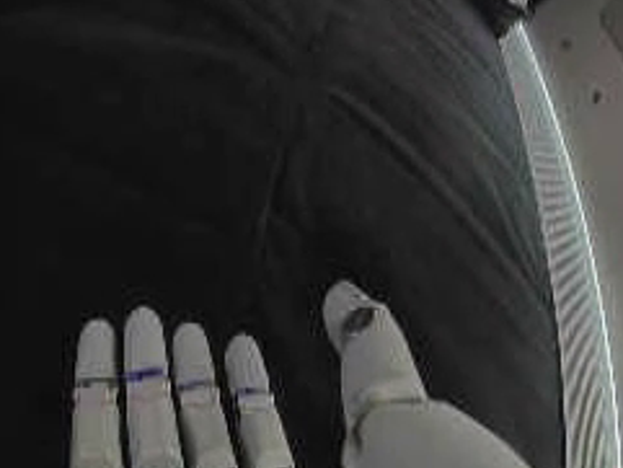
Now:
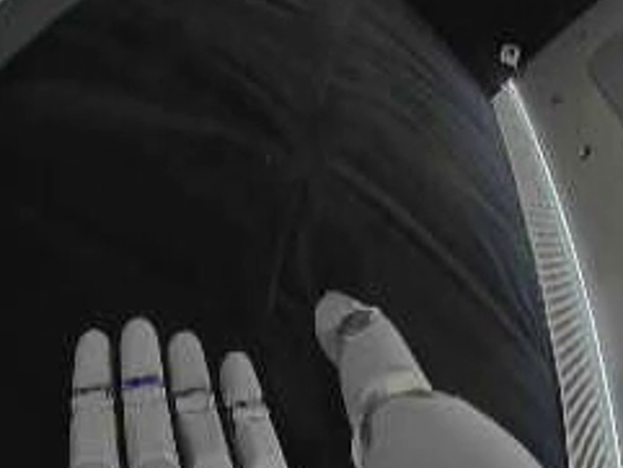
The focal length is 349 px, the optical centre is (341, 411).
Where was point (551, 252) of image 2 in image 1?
[555, 195]
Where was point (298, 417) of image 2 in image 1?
[291, 337]
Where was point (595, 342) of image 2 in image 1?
[596, 289]
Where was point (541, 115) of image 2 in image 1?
[550, 58]
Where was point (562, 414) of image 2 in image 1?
[559, 360]
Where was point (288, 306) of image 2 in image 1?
[284, 230]
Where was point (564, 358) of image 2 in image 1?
[564, 303]
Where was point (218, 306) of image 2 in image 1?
[209, 224]
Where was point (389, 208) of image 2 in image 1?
[388, 136]
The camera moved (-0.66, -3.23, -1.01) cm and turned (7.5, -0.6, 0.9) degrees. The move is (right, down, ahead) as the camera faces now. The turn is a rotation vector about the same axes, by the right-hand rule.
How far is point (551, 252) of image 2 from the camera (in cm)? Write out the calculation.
In image 1: (555, 195)
Lens distortion: too large to triangulate
Estimated depth ≈ 163.9 cm
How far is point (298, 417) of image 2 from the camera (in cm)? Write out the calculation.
In image 1: (291, 337)
Lens distortion: too large to triangulate
Estimated depth ≈ 65.0 cm
